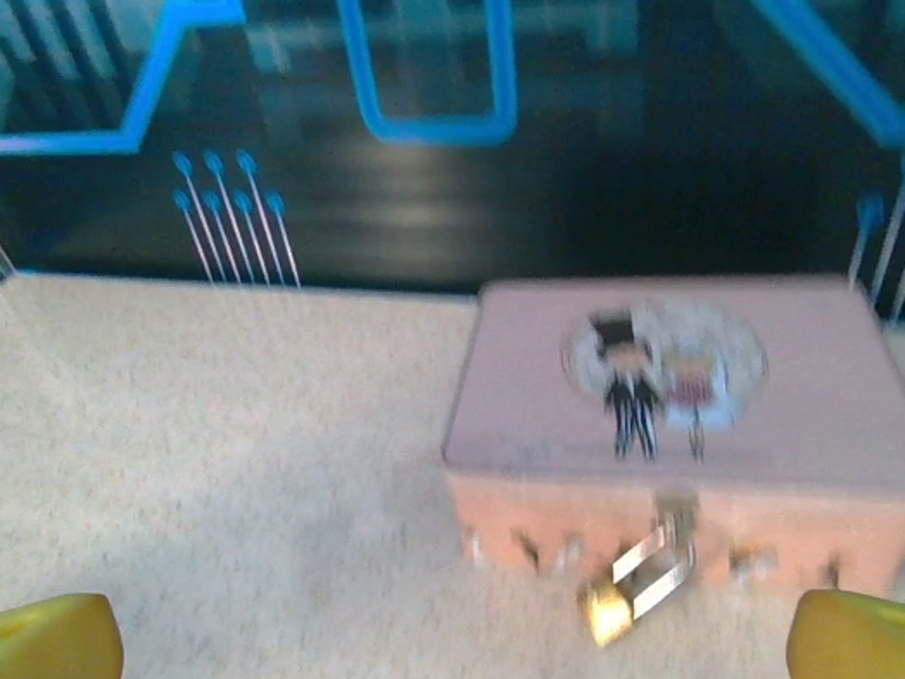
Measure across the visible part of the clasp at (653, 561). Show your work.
Physical size ≈ 8.6 cm
Edge pixels: (592, 635), (694, 513)
Apparent size = √((694 - 592)² + (635 - 513)²) = 159 px
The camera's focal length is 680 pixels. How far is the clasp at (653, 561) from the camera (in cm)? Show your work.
Depth = focal length × physical size / apparent size = 680 × 8.6 / 159 = 36.8 cm
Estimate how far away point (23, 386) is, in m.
0.63
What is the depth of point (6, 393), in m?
0.62
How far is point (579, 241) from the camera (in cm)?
58.2
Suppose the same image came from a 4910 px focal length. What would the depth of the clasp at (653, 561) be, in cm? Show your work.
Depth = focal length × physical size / apparent size = 4910 × 8.6 / 159 = 265.6 cm
